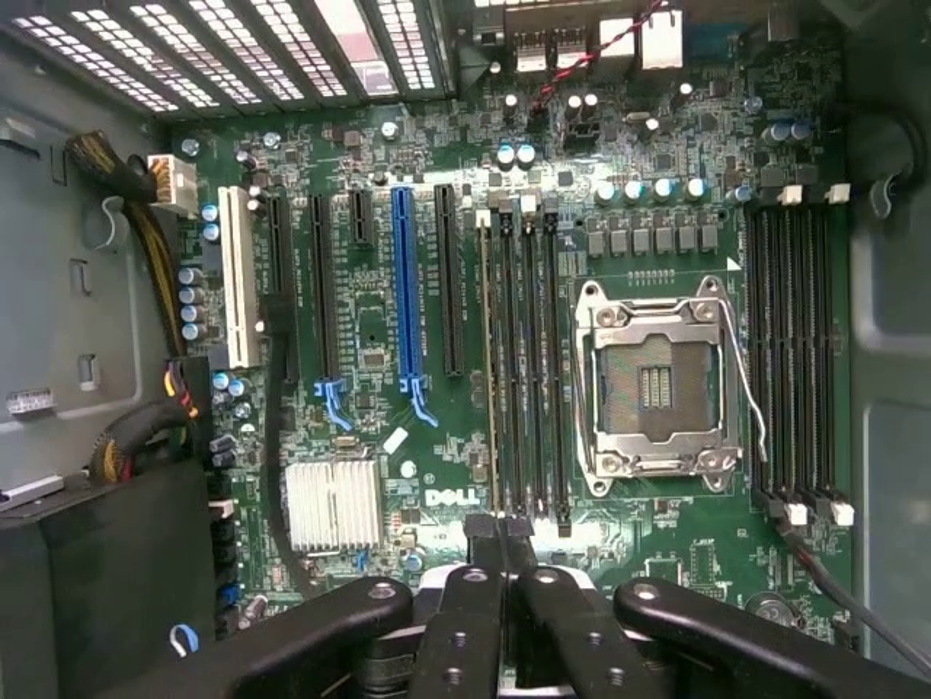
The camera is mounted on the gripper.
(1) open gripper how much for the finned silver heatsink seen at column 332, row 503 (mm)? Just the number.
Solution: 46
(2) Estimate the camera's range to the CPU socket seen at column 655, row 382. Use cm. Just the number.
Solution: 27.3
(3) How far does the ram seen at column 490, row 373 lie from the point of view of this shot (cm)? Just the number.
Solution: 27.7
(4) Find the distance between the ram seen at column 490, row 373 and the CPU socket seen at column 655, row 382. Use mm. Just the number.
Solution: 79
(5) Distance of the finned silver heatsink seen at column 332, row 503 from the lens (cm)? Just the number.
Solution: 28.2
